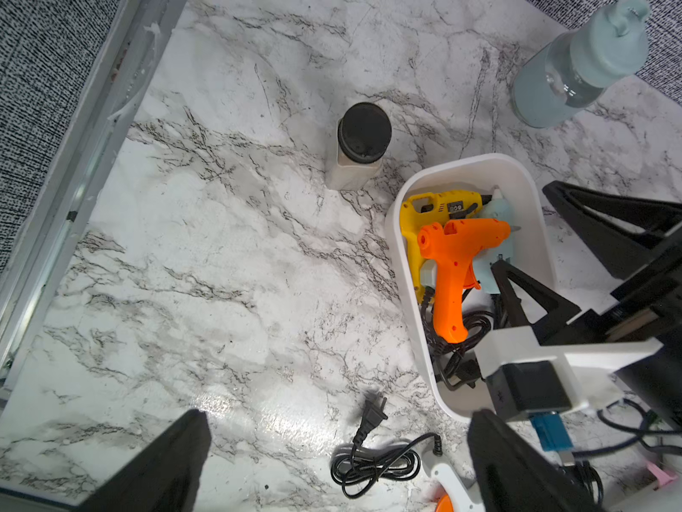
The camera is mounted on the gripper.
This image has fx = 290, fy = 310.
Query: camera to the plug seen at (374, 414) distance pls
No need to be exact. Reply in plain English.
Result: Somewhere near 320 millimeters.
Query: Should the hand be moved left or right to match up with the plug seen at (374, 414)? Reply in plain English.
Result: Confirmed: right.
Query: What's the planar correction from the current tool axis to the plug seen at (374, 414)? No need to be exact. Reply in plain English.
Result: Move the gripper 45 millimeters right and 200 millimeters down.
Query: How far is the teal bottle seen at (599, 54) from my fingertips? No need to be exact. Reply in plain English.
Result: 384 millimeters in a straight line.
